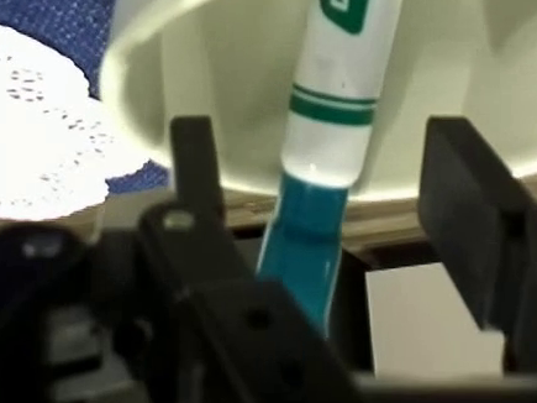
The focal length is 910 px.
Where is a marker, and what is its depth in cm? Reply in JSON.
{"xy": [356, 10], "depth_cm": 17.3}
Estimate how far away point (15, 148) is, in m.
0.387
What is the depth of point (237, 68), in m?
0.187
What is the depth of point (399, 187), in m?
0.191
